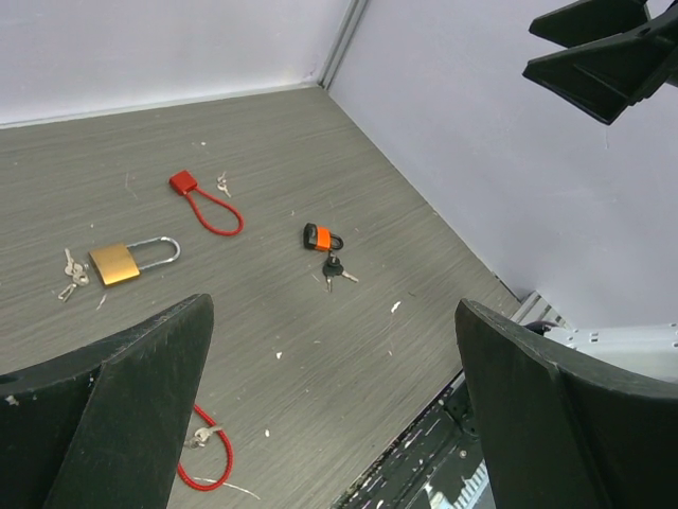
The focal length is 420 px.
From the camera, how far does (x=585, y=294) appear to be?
0.834m

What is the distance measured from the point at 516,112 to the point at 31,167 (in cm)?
82.8

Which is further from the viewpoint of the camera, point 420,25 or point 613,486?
point 420,25

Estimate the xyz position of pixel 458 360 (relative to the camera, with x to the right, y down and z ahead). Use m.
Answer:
(0.205, 0.178, 0.715)

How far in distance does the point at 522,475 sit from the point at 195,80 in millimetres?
879

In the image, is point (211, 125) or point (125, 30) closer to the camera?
point (125, 30)

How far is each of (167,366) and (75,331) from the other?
48.1 centimetres

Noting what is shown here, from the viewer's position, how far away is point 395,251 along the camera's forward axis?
80.3 cm

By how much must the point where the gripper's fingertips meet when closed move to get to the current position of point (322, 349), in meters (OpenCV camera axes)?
(-0.023, 0.121, 0.471)

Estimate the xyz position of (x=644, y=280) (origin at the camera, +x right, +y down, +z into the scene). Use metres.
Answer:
(0.561, 0.044, 0.754)

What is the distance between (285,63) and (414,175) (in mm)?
390

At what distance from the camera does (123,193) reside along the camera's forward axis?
24.88 inches

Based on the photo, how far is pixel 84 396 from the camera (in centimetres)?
7.3

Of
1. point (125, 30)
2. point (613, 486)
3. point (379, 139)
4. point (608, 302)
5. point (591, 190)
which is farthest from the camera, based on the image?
point (379, 139)

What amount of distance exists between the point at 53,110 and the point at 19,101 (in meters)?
0.047

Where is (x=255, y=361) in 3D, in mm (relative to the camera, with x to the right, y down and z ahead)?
(-114, 143, 568)

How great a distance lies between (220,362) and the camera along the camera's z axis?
1.799 ft

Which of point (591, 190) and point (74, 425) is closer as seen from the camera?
point (74, 425)

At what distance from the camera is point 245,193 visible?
0.733 metres

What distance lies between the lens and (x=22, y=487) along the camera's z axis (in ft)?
0.208

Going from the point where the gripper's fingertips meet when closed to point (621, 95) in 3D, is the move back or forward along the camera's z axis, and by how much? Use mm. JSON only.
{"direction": "forward", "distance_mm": 165}

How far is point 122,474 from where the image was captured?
3.41 inches

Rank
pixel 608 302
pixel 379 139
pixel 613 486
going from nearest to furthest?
pixel 613 486
pixel 608 302
pixel 379 139

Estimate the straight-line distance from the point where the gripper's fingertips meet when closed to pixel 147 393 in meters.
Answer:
0.069

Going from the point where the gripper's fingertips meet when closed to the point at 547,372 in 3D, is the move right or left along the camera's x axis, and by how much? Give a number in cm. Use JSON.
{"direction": "right", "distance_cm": 4.4}

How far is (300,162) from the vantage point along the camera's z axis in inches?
33.08

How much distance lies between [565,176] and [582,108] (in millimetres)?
502
